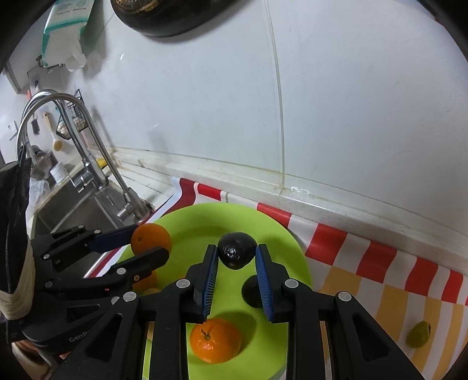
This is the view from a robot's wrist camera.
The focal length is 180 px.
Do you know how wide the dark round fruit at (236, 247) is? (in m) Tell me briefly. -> 0.025 meters
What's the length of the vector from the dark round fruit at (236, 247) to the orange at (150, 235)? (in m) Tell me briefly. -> approx 0.085 meters
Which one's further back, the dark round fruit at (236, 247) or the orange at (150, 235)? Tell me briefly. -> The orange is deeper.
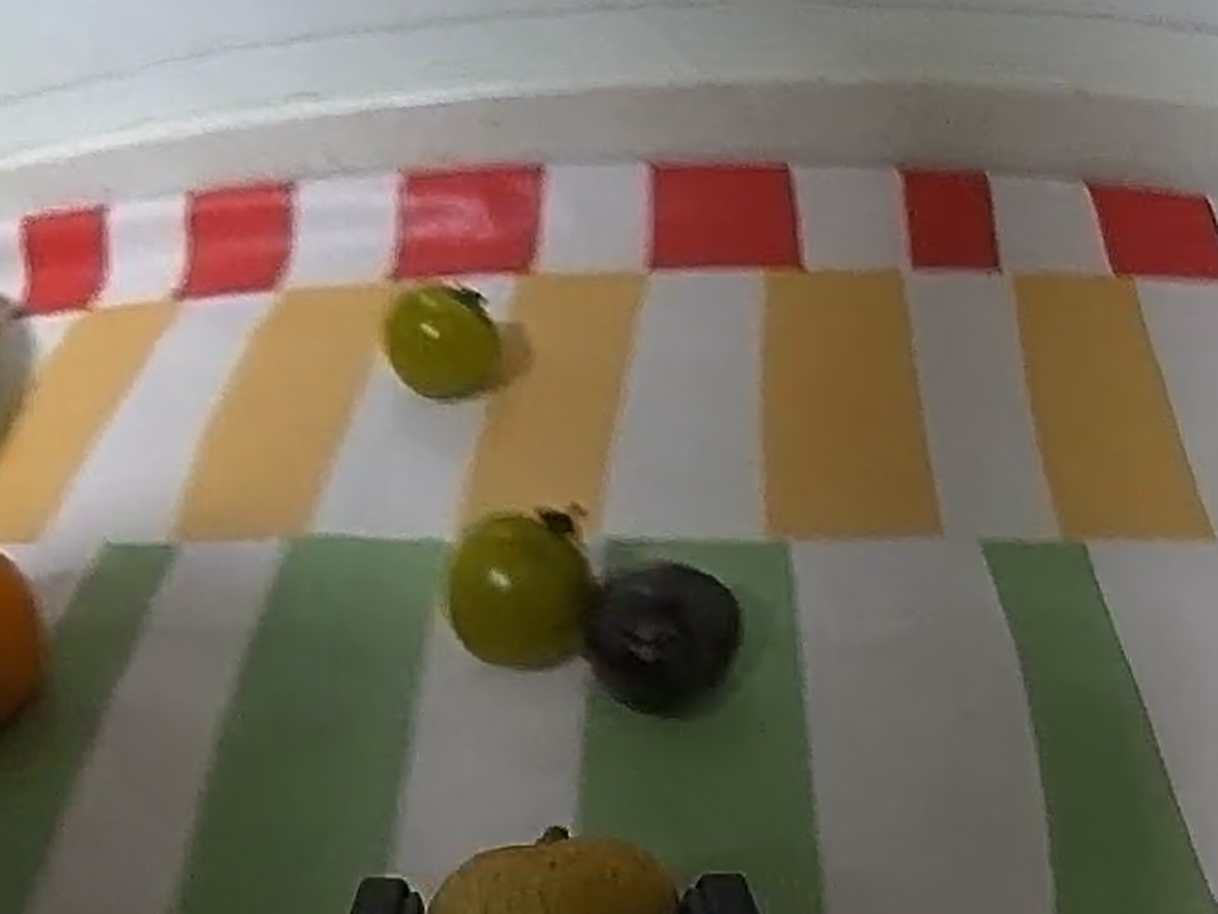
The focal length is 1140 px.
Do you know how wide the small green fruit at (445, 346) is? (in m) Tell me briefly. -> 0.028 meters
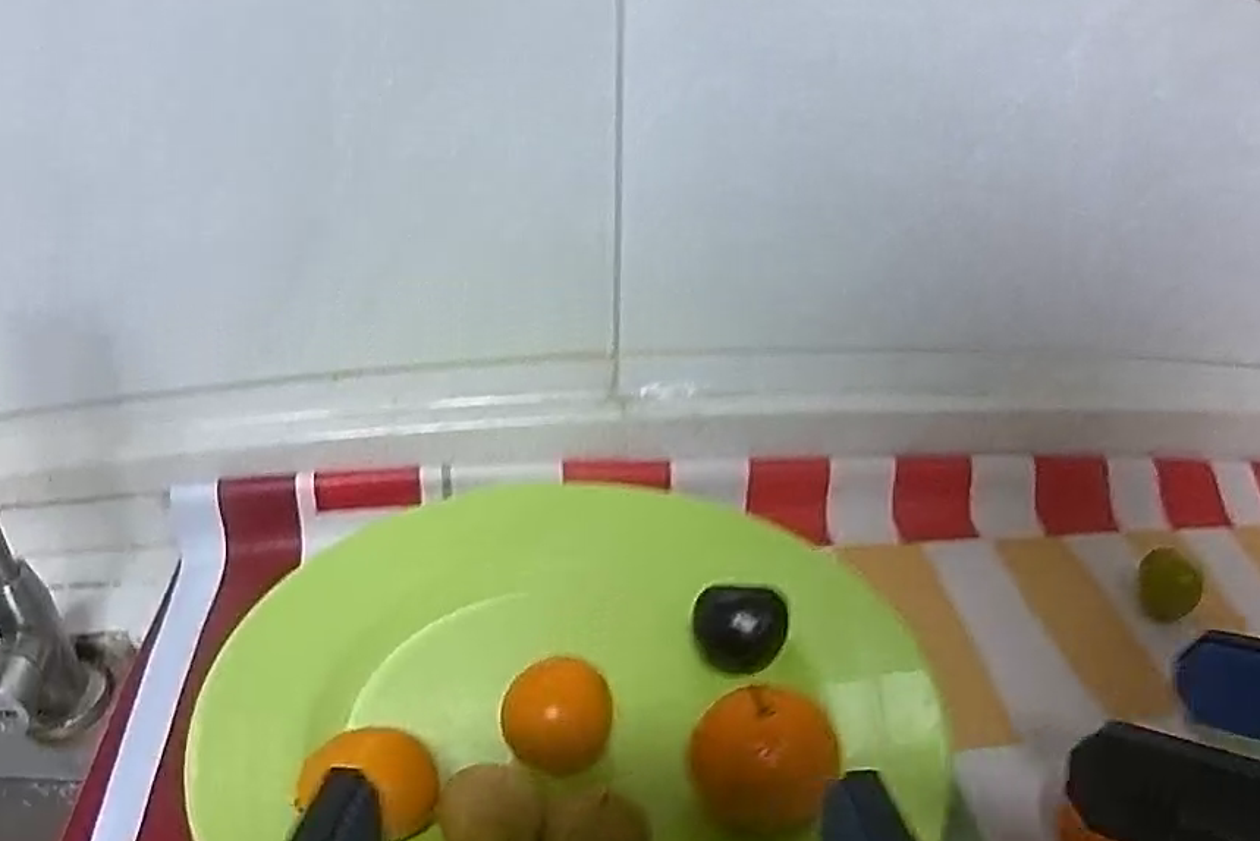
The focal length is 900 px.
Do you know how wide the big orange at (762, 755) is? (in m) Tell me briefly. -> 0.038 meters
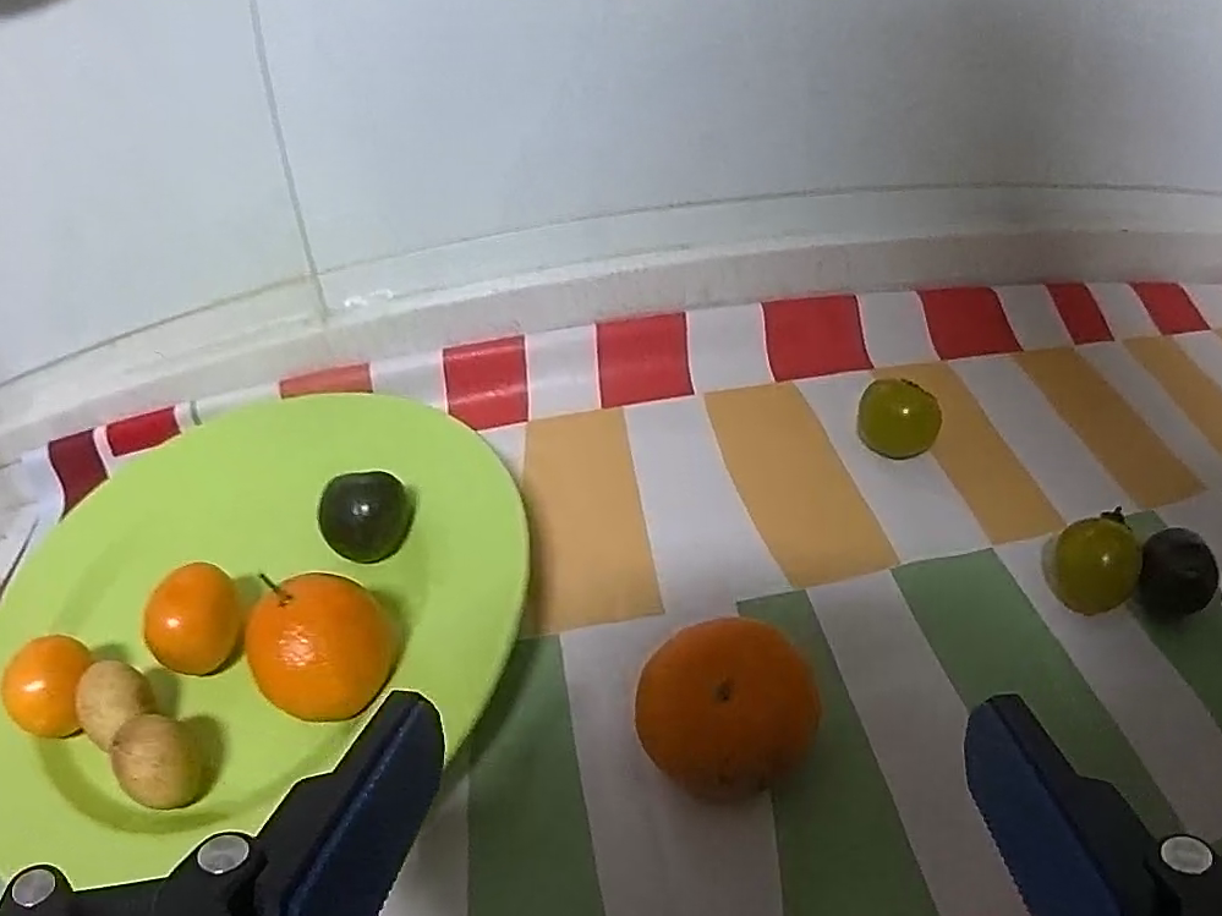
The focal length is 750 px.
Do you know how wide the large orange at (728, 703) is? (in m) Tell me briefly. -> 0.039 meters
